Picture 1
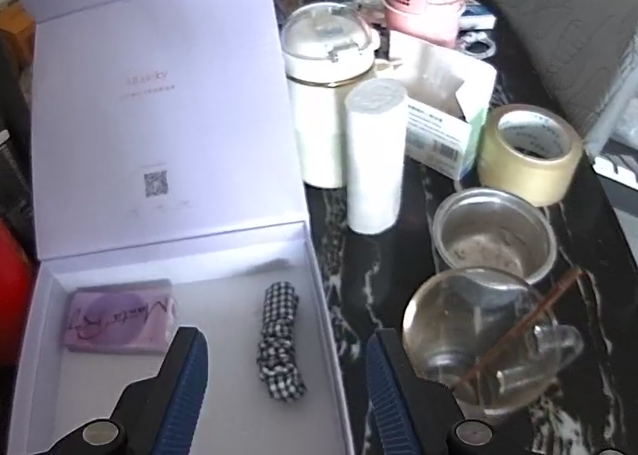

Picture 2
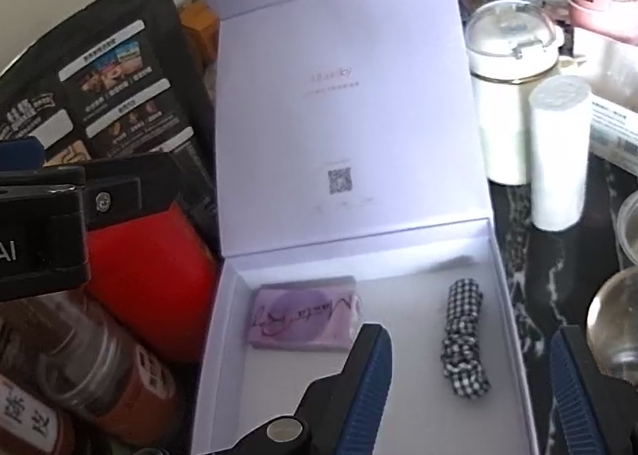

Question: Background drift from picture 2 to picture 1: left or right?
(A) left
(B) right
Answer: A

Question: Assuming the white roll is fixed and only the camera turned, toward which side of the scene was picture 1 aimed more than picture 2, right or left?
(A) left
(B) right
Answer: B

